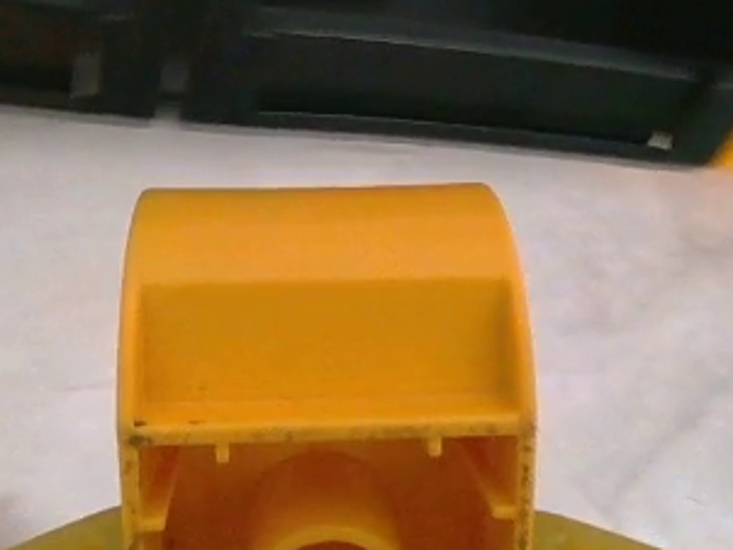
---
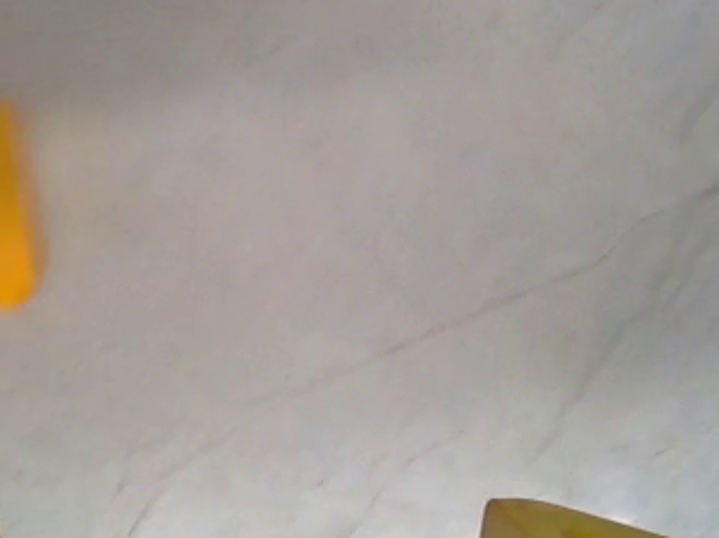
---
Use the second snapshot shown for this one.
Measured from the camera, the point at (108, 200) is 201 mm away.
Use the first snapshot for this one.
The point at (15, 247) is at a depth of 198 mm.
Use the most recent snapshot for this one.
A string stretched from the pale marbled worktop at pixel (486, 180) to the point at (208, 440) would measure 96 mm.
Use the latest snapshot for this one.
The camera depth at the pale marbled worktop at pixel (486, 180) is 225 mm.
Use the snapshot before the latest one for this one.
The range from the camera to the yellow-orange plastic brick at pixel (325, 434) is 70 mm.
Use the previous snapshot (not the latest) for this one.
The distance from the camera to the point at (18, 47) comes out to 161 mm.
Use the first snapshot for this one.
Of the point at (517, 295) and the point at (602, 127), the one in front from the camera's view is the point at (517, 295).
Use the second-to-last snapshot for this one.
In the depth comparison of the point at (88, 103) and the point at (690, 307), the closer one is the point at (88, 103).
